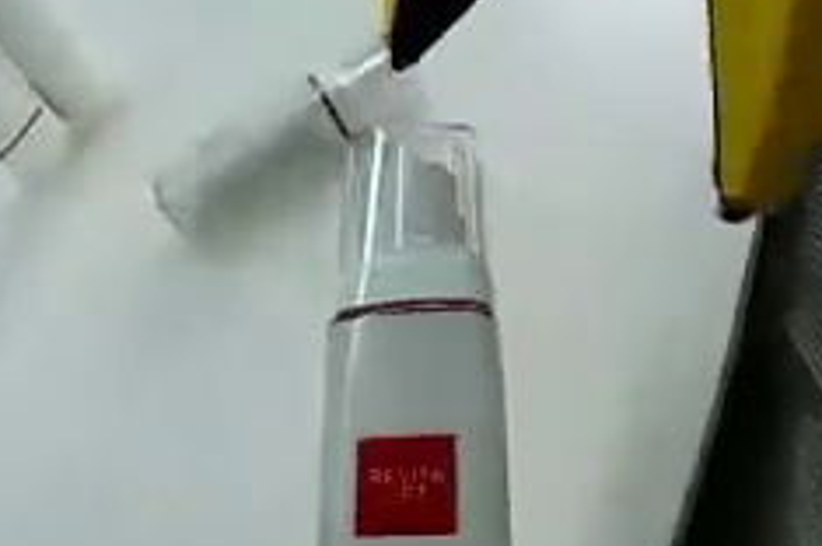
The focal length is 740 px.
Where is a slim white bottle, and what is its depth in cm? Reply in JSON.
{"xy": [414, 509], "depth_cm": 9.9}
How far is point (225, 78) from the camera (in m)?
0.386
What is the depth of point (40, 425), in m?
0.279
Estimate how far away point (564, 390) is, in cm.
20.7
